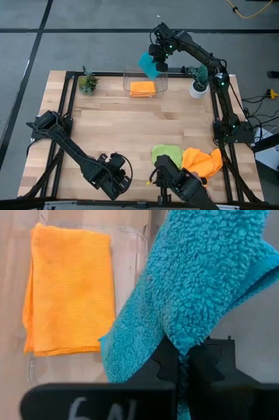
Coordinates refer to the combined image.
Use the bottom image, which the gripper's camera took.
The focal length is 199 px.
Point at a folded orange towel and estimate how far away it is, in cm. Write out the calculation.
Location: (69, 286)
Opposite edges: (65, 354), (78, 229)
Size in the image = √((78 − 65)² + (354 − 229)²) = 126 px
True size ≈ 15.3 cm
Distance = focal length × true size ÷ size in the image = 199 × 15.3 ÷ 126 = 24.2 cm
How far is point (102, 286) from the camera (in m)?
0.252
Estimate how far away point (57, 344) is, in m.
0.225
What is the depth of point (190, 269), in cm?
9.6
